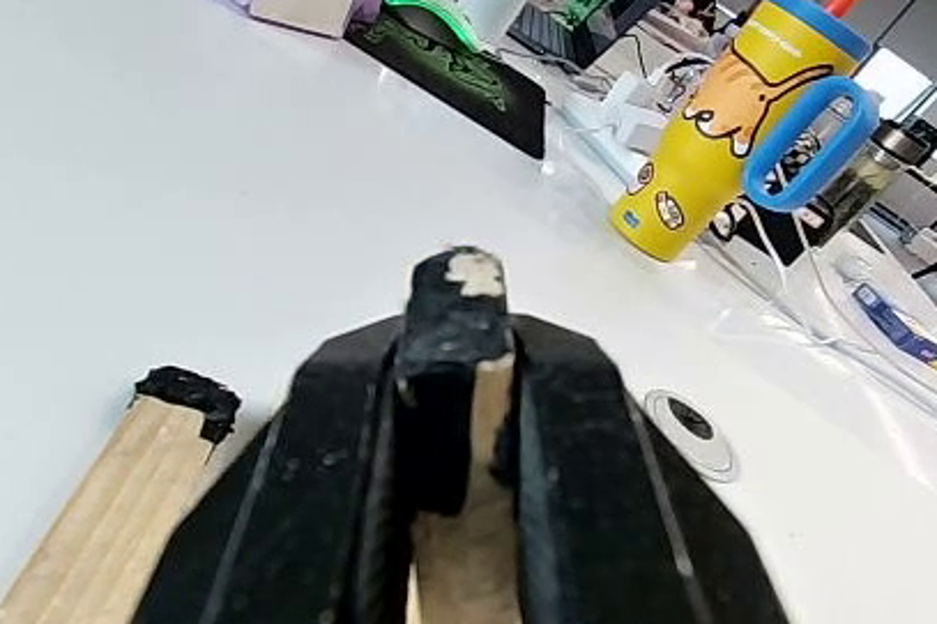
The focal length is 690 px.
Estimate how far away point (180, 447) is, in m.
0.17
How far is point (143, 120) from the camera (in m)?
0.31
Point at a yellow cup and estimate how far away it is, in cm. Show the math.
Position in the image: (783, 70)
Edge pixels: (691, 97), (815, 192)
Size in the image = sqrt((815 - 691)^2 + (192 - 97)^2) = 156 px
Real size ≈ 11.5 cm
Distance from the camera = focal length * real size / size in the image = 690 * 11.5 / 156 = 50.9 cm
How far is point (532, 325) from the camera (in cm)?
8.3
